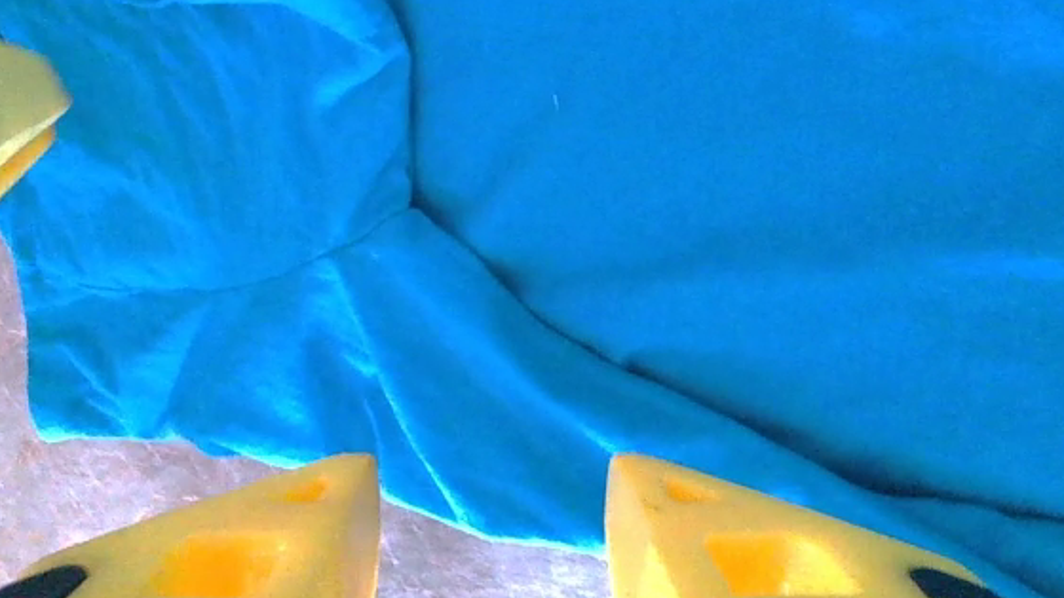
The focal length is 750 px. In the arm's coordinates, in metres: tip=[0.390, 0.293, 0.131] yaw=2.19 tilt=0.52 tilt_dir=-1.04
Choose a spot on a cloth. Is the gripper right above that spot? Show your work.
Cloth: at (546, 120)
Where the gripper would land: (712, 209)
Offset right in the picture ≈ -0.043 m
Offset up in the picture ≈ 0.016 m
Picture right, in the arm's axes = (cos(yaw), sin(yaw)) = (cos(2.19), sin(2.19)) = (-0.580, 0.814)
Picture up, in the arm's axes = (-sin(yaw), cos(yaw)) = (-0.814, -0.580)
Move = offset right * picture right + offset up * picture up = -0.043 * (-0.580, 0.814) + 0.016 * (-0.814, -0.580) = (0.012, -0.044) m
Target = tip + move = (0.390, 0.293) + (0.012, -0.044) = (0.402, 0.249) m
Distance to move = sqrt(0.012^2 + (-0.044)^2) = 0.046 m
Lined up (within 0.02 m)? 0.046 >= 0.02, so no
